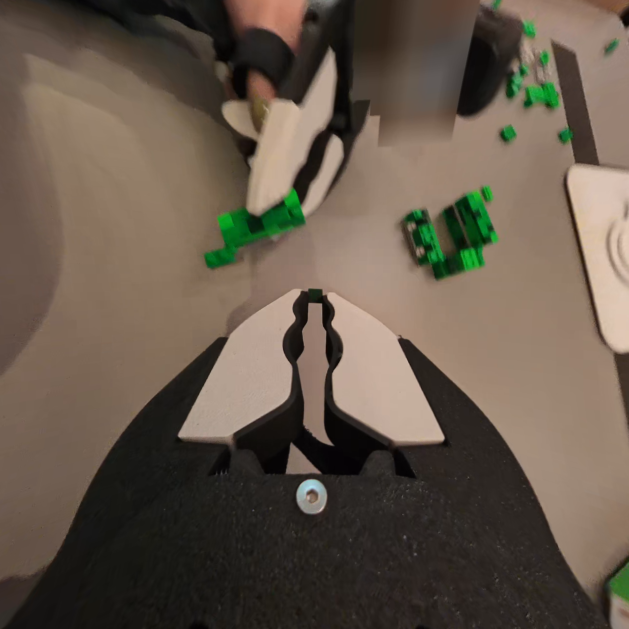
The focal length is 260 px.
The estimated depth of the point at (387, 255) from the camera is 237 mm.
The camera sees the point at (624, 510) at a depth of 276 mm.
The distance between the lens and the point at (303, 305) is 121 mm.
